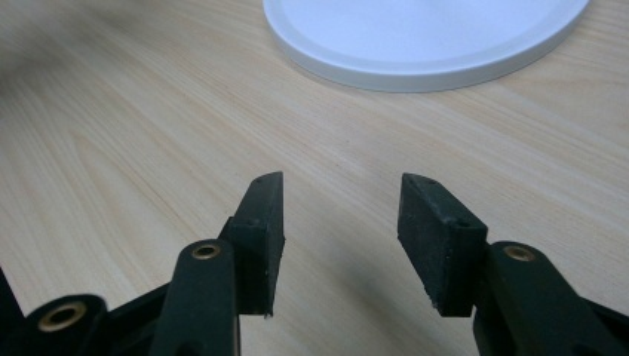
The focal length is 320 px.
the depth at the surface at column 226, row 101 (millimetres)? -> It's 198 mm away.
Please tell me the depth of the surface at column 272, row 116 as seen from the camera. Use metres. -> 0.185 m or so.
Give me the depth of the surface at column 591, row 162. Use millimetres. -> It's about 140 mm away.
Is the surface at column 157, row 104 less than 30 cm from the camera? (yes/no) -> yes
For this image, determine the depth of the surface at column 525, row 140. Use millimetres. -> Looks like 151 mm.
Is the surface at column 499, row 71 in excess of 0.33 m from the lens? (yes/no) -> no
